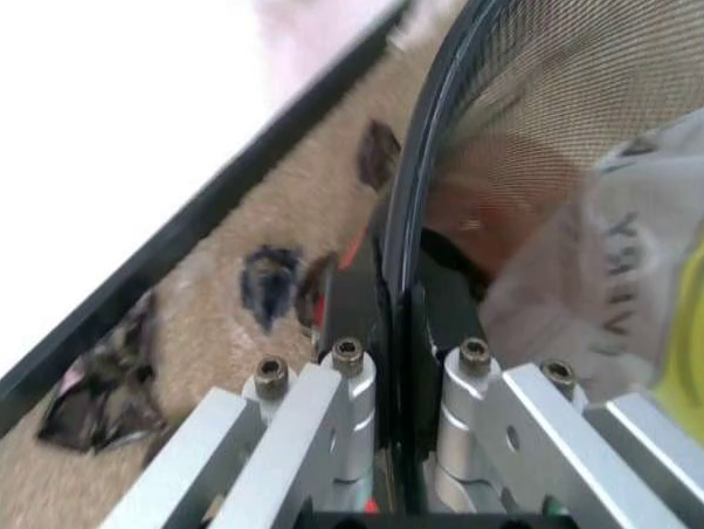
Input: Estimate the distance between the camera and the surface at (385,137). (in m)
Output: 0.436 meters
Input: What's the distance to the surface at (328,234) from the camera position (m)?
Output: 0.413 meters
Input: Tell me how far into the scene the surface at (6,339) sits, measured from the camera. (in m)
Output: 0.271 meters
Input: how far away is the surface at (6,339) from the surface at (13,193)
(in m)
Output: 0.107 meters
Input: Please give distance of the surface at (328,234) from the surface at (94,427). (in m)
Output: 0.265 meters
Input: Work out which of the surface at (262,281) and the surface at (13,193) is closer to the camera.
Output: the surface at (13,193)
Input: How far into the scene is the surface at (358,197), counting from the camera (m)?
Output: 0.421 meters
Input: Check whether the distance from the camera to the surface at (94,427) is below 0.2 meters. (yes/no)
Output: no
